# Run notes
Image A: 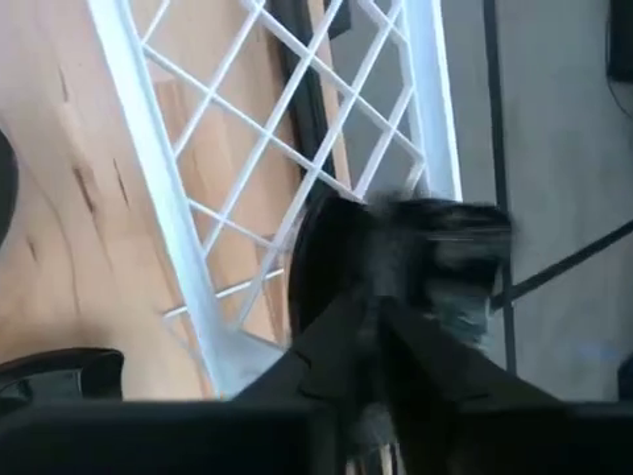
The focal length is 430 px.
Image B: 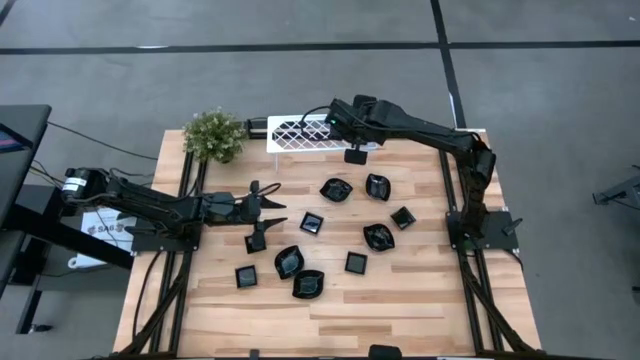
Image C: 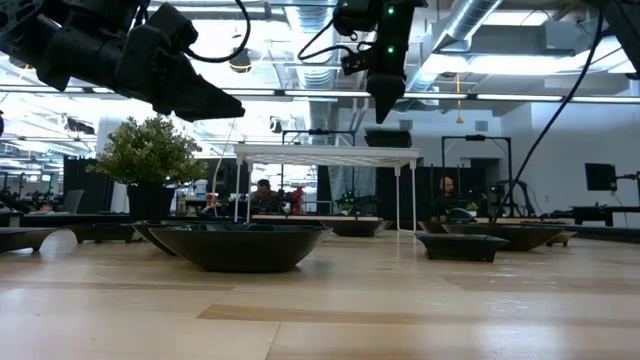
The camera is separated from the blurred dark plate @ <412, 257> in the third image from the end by 10.6 cm.
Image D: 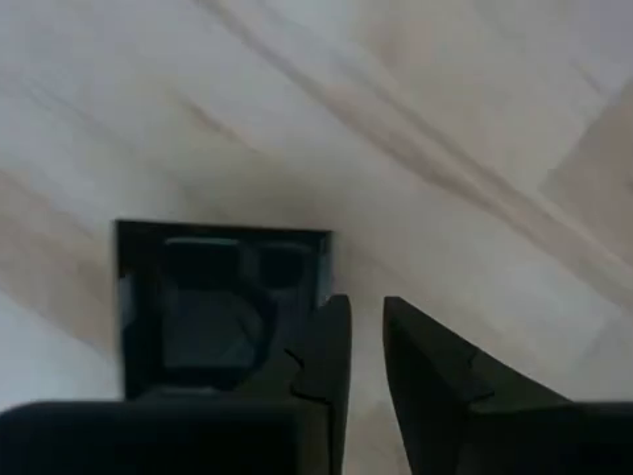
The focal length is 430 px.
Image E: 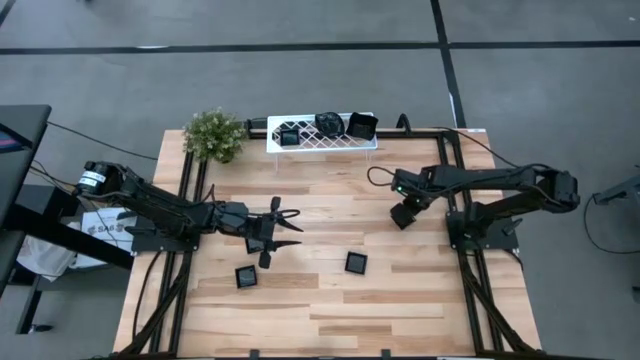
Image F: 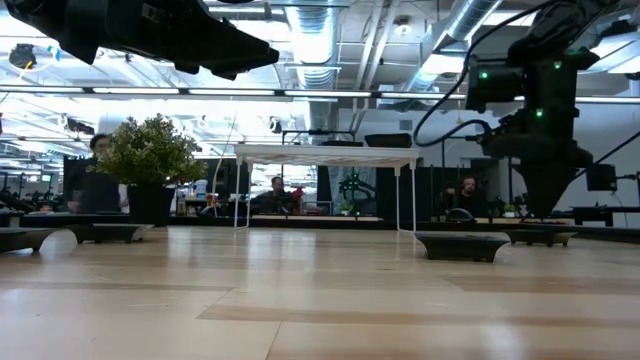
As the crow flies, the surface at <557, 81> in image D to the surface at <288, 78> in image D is 8.2 cm.
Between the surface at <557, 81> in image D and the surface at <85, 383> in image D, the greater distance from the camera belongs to the surface at <85, 383> in image D.
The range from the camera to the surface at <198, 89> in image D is 12.9 cm.
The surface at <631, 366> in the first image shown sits 262.1 cm from the camera.
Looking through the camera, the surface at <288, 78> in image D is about 12.9 cm away.
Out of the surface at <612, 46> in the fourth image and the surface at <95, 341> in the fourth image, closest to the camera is the surface at <612, 46> in the fourth image.
